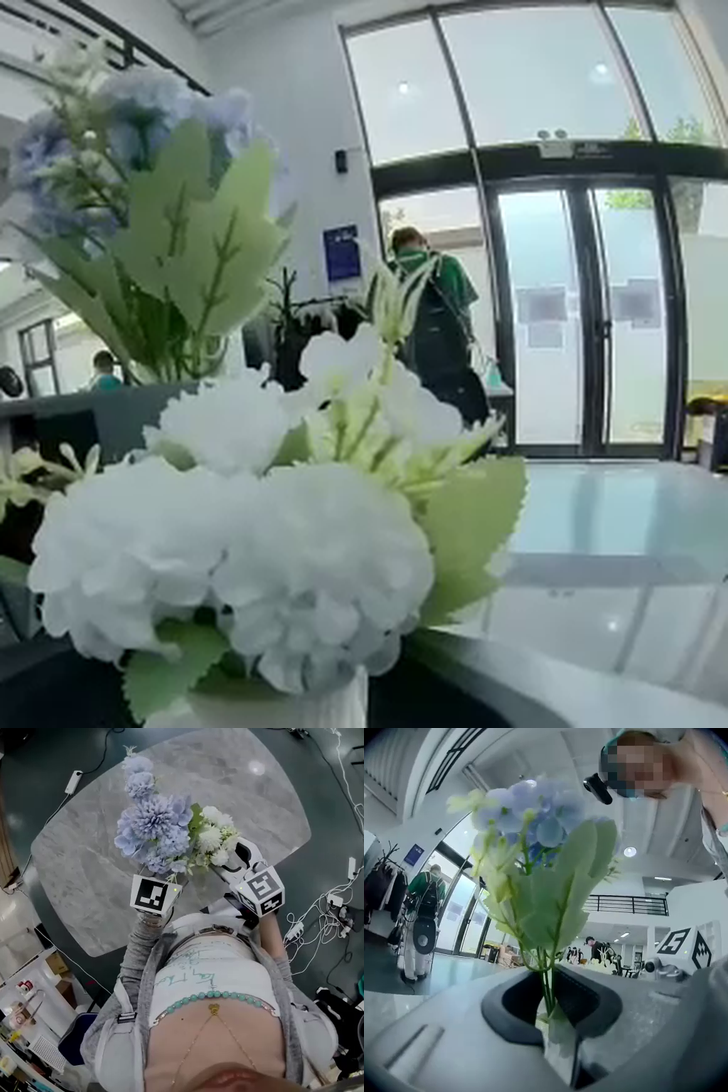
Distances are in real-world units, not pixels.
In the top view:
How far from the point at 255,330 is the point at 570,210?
2.867 meters

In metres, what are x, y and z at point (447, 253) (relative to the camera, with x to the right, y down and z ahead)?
(0.731, -0.955, 3.336)

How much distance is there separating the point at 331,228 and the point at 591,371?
2.463 m

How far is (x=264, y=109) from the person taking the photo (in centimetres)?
332.9

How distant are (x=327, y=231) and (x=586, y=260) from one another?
216.8 cm

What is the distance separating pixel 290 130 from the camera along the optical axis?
3.294 meters

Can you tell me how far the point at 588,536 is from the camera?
6.226 feet

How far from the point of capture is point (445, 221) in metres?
3.328

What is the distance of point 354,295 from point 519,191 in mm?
1689

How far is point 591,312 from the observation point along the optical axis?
10.222 ft

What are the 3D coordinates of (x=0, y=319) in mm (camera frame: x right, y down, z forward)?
(-4884, -901, 3715)

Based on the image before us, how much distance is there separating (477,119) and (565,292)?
164.9 centimetres

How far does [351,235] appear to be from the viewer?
320.4 centimetres

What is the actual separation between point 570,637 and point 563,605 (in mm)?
59

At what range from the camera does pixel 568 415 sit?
3.178 meters

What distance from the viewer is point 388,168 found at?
3366 millimetres

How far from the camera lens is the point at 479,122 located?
10.527 ft

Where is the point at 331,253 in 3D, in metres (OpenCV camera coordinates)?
(-0.250, -0.950, 3.234)
